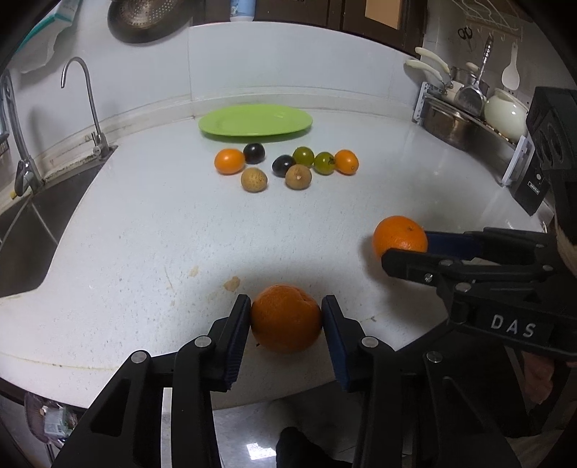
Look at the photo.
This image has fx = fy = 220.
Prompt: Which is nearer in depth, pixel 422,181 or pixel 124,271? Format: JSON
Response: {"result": "pixel 124,271"}

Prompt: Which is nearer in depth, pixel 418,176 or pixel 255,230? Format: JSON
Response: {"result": "pixel 255,230"}

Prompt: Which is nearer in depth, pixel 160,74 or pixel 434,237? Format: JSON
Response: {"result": "pixel 434,237"}

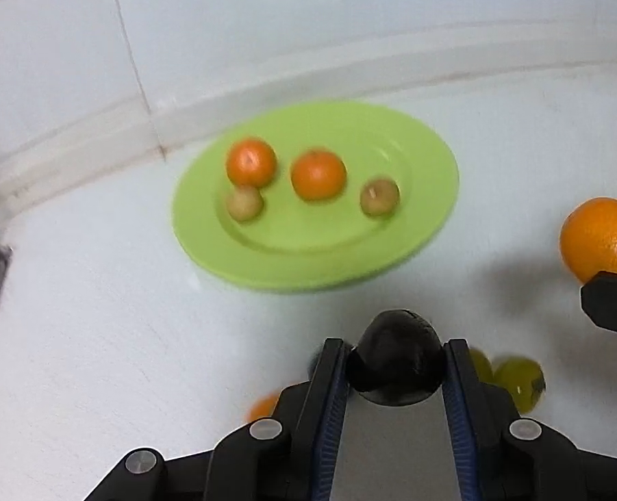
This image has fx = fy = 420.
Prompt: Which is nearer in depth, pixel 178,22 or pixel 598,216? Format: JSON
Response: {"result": "pixel 598,216"}

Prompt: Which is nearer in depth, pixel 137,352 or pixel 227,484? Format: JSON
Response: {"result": "pixel 227,484"}

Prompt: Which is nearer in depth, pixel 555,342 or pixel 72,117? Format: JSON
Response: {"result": "pixel 555,342"}

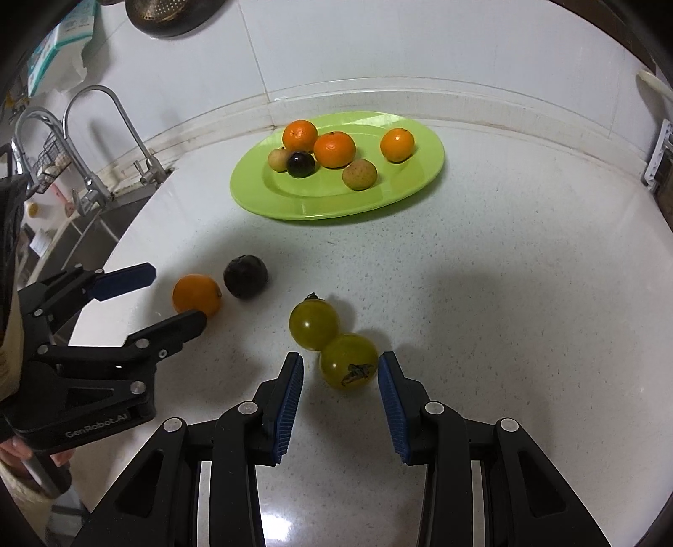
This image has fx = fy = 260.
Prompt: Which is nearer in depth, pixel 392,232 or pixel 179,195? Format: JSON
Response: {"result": "pixel 392,232"}

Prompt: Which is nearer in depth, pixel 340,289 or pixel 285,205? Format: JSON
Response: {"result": "pixel 340,289"}

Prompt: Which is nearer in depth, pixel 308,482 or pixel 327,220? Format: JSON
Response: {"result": "pixel 308,482"}

